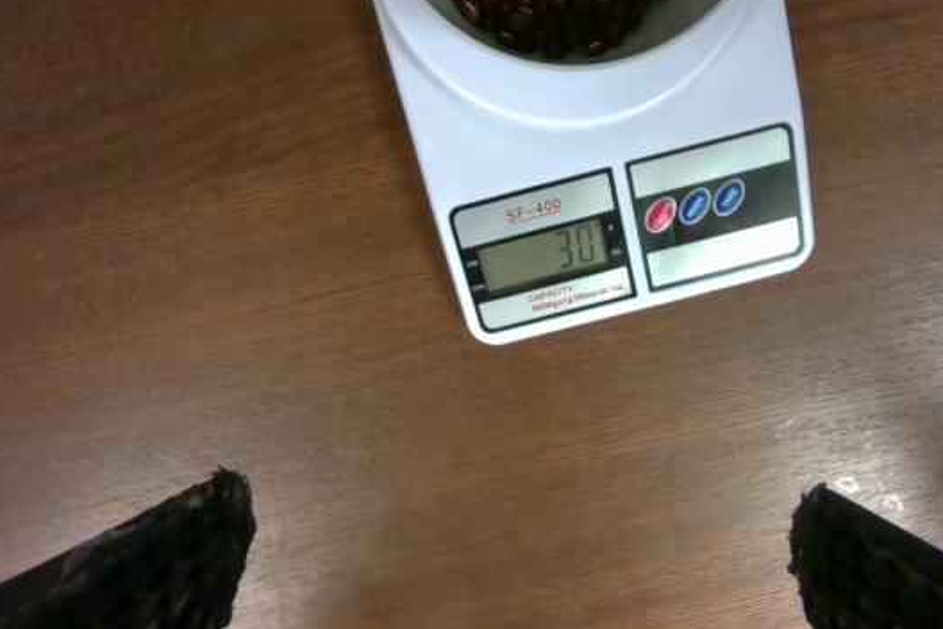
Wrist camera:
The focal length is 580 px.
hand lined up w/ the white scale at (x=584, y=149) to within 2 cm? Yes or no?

No

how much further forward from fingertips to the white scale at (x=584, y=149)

0.164 m

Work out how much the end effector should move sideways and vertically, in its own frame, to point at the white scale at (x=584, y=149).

0.021 m right, then 0.028 m up

